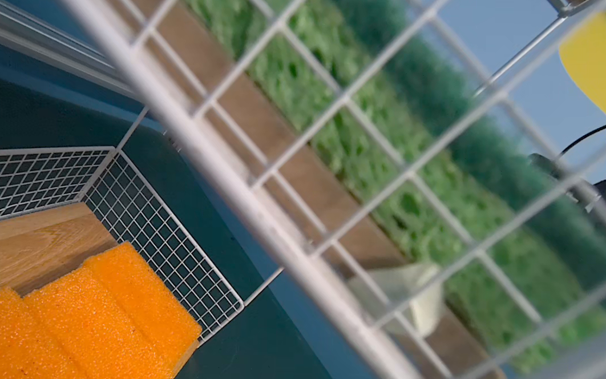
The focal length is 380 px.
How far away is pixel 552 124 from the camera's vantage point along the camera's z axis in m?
0.616

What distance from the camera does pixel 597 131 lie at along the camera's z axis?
561 millimetres

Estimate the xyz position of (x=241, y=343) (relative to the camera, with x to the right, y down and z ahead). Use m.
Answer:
(-0.074, 0.171, 0.434)

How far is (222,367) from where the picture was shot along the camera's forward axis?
0.380m

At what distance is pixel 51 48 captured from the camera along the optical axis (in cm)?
37.3

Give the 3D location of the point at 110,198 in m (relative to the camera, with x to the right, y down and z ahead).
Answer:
(-0.215, 0.009, 0.397)

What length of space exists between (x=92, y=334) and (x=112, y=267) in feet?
0.226

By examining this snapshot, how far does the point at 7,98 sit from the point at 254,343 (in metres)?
0.379

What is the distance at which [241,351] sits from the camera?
0.425 metres

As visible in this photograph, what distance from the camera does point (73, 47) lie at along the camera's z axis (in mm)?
390

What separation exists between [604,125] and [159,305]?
0.615 meters

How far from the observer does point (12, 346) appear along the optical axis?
19.6 centimetres

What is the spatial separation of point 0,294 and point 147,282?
0.131 metres

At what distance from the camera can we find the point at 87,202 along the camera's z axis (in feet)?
1.185

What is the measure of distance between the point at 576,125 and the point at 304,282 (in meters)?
0.658

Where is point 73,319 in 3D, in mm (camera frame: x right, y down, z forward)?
(-163, 87, 243)

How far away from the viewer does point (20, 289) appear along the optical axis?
0.793 ft
